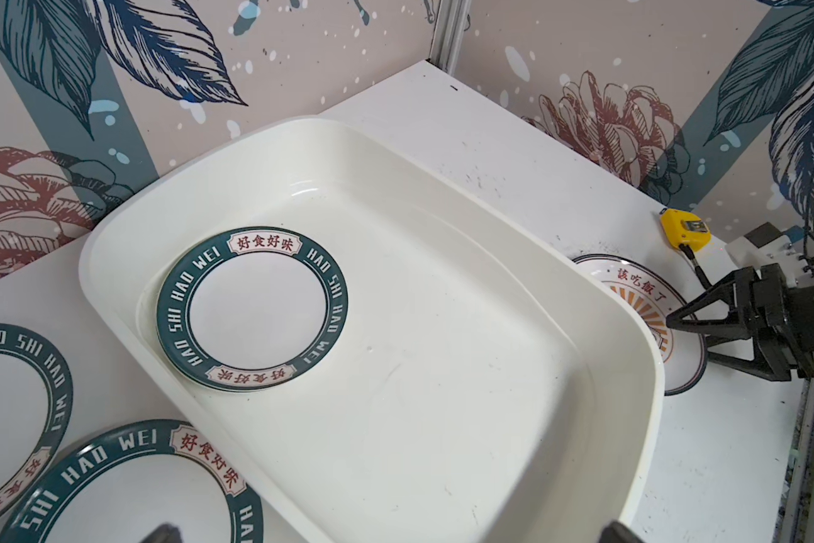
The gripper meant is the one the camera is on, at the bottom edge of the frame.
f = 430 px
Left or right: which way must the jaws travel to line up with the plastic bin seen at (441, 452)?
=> Right.
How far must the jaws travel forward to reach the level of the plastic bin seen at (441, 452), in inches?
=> 8.8 in.
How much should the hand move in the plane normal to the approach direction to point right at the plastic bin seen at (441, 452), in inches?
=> Right 1.9 in, down 7.9 in.
